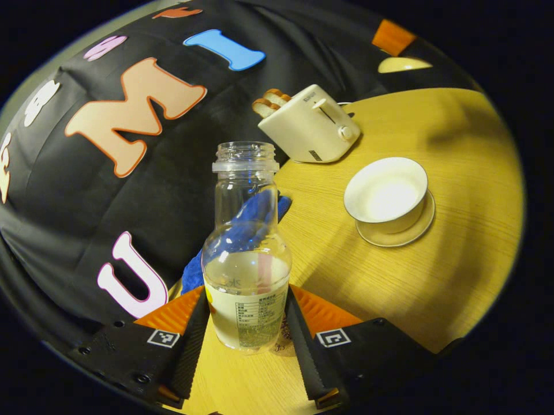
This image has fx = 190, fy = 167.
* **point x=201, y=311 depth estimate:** 9.5cm
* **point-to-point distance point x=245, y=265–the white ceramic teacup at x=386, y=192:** 15.0cm
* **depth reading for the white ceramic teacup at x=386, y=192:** 15.9cm
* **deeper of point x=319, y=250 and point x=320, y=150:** point x=320, y=150
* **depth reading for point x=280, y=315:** 11.3cm
